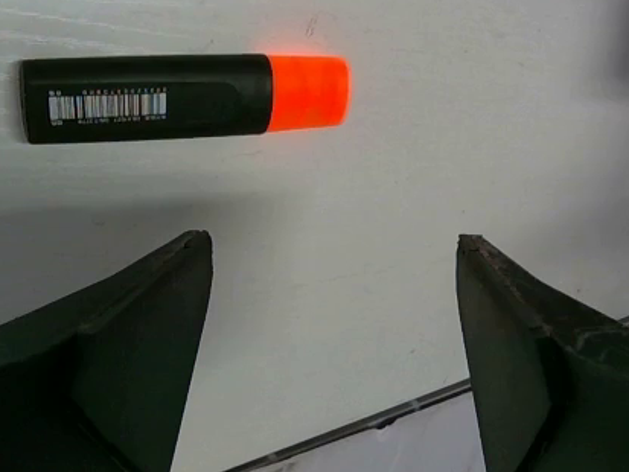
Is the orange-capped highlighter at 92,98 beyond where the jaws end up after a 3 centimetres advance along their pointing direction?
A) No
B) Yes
B
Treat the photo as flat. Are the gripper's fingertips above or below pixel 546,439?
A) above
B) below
A
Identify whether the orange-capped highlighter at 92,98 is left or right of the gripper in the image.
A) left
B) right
A
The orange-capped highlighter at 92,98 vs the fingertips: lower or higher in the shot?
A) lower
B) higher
B
